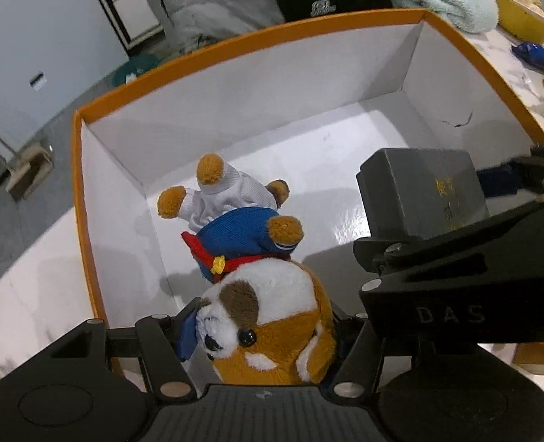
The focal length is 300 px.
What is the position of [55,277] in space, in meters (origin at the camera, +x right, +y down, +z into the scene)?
(-0.204, 0.050, 0.221)

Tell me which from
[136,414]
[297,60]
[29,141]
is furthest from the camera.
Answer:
[29,141]

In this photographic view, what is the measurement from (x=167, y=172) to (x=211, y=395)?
0.21 meters

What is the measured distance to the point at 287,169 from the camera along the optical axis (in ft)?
0.76

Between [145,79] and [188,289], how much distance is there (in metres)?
0.15

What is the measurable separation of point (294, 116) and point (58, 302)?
269 mm

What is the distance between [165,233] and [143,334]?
0.486 feet

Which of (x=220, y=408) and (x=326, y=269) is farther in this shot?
(x=326, y=269)

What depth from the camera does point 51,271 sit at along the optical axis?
0.731 ft

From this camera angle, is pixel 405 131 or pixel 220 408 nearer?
pixel 220 408

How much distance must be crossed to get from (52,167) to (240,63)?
130.7 cm

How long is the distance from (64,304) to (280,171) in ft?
0.74

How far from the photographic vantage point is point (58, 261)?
225mm

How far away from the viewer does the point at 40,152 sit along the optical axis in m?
1.04

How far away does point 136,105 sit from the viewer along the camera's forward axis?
168 millimetres

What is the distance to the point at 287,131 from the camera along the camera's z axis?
24.0 cm

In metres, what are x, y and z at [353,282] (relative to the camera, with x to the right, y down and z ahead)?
(0.057, 0.042, 0.197)

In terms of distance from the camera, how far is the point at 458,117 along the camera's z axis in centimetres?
19.8

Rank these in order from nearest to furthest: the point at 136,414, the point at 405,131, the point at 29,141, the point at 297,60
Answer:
1. the point at 136,414
2. the point at 297,60
3. the point at 405,131
4. the point at 29,141

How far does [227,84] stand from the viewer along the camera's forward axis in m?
0.18

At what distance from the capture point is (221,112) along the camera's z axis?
20.6cm

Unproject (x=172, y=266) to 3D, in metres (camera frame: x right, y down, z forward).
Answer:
(-0.075, 0.034, 0.214)

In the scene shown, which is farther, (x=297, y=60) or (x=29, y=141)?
(x=29, y=141)
